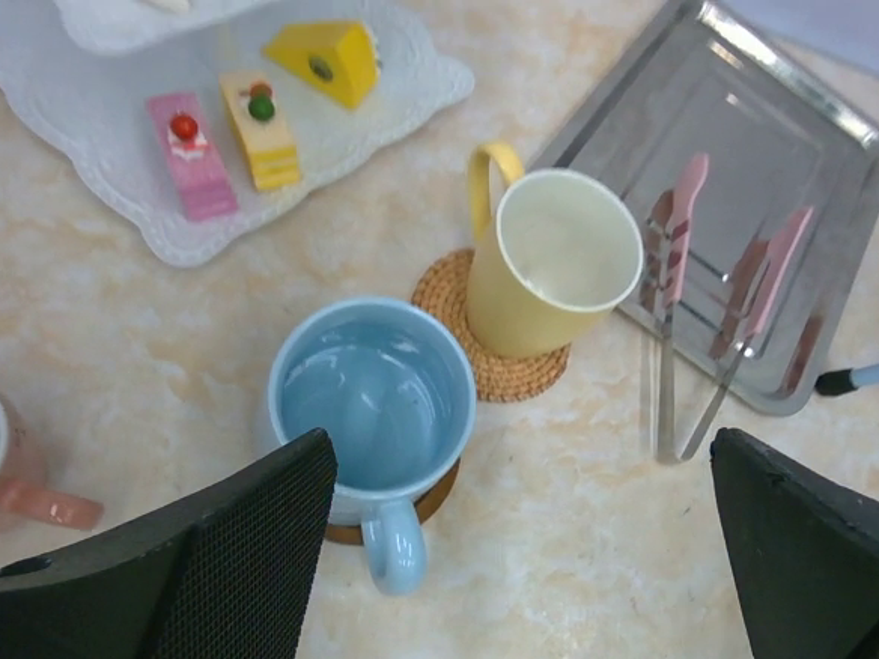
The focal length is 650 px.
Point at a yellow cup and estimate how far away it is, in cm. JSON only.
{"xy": [554, 274], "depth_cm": 41.4}
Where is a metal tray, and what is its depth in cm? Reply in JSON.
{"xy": [706, 91], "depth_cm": 56.8}
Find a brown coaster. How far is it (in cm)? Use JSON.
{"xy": [515, 379], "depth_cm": 40.9}
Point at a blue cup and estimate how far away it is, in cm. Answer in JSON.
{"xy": [369, 372], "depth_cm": 35.0}
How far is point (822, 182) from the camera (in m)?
0.575
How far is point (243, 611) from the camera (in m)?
0.101
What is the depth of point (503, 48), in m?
0.511
